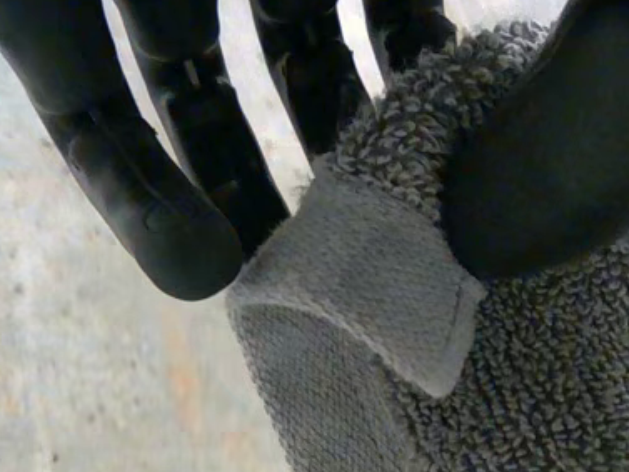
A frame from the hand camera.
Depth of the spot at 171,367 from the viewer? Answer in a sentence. The spot at 171,367 has a depth from the camera of 53.7cm.
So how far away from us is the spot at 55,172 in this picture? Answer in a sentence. From the viewpoint of this photo, the spot at 55,172 is 60.9cm away.
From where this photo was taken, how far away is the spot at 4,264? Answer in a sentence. In camera coordinates, the spot at 4,264 has a depth of 57.9cm.
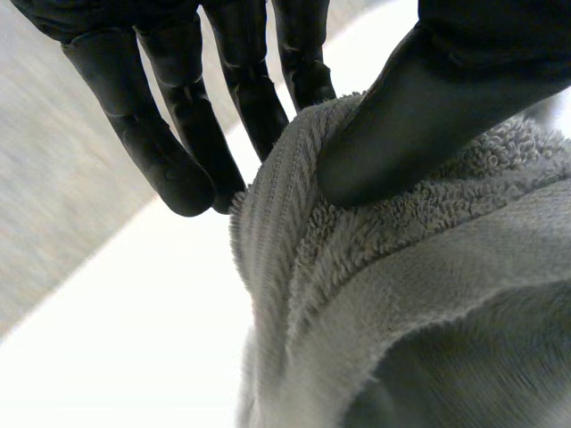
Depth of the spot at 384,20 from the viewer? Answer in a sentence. The spot at 384,20 has a depth from the camera of 74.5cm.
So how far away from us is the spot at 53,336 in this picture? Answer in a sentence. From the viewpoint of this photo, the spot at 53,336 is 50.9cm away.
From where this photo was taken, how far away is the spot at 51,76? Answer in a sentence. In camera coordinates, the spot at 51,76 has a depth of 57.6cm.
